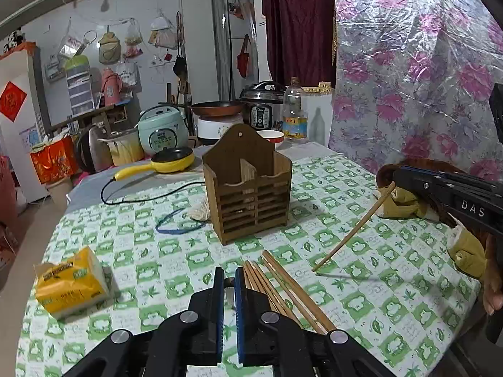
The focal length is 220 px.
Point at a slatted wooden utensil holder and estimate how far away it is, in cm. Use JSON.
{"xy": [247, 177], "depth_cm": 38.1}
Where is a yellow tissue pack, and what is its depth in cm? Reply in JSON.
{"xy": [71, 286], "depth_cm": 26.3}
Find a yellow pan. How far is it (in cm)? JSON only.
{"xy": [169, 161], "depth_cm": 68.1}
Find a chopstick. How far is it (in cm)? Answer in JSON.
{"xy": [301, 294], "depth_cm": 30.1}
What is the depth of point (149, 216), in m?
0.49
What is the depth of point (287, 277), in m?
0.33
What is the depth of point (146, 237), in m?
0.43
